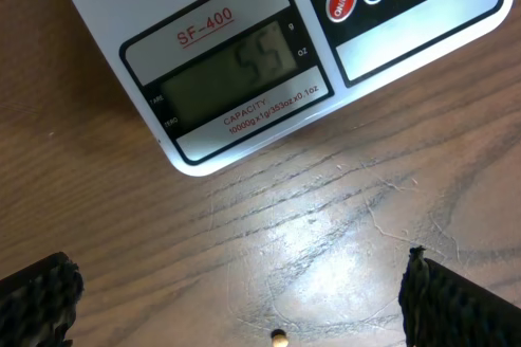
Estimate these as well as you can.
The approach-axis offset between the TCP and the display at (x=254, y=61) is 67 mm.
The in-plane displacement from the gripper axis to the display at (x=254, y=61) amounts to 5 mm right and 46 mm up.
